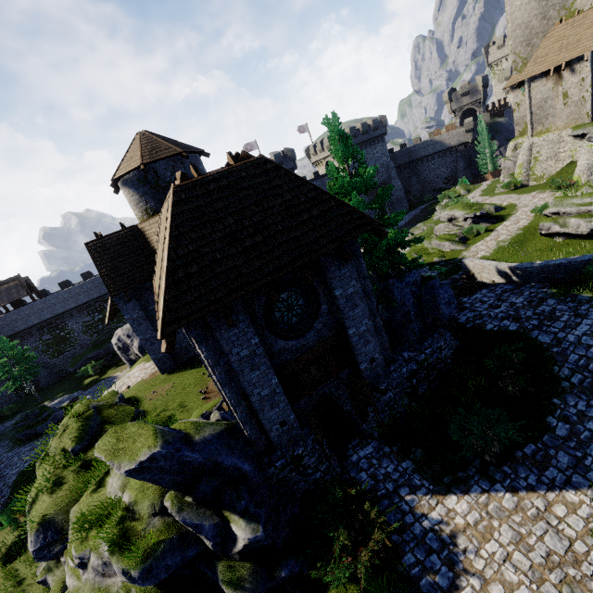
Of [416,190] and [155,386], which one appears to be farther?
[416,190]

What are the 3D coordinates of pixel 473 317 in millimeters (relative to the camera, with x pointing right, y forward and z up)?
(7883, 13172, -926)

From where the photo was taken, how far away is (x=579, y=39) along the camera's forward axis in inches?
1017

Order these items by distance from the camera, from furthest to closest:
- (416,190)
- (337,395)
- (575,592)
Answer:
(416,190), (337,395), (575,592)

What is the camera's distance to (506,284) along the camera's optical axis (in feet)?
47.6

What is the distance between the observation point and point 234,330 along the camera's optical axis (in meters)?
8.19

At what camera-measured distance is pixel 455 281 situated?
1686 centimetres

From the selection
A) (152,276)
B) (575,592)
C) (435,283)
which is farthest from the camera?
(152,276)

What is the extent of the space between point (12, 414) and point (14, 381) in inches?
199

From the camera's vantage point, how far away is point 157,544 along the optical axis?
25.9 feet

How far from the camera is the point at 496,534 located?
25.8 feet

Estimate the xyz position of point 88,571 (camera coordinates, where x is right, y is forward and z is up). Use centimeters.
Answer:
(-628, 895, -829)

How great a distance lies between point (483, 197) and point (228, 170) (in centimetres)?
3738

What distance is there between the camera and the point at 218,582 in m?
7.66

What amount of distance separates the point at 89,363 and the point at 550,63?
58805 millimetres

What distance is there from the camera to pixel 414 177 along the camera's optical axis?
59.5 m

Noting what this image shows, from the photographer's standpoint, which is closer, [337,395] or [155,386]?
[337,395]

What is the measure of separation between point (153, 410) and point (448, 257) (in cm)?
2390

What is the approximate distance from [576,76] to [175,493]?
42667 mm

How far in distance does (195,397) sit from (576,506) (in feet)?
48.6

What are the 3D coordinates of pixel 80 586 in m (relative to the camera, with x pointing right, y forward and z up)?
(-6.69, 9.17, -8.99)

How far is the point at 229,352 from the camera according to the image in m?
8.23

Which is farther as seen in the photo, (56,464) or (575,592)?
(56,464)
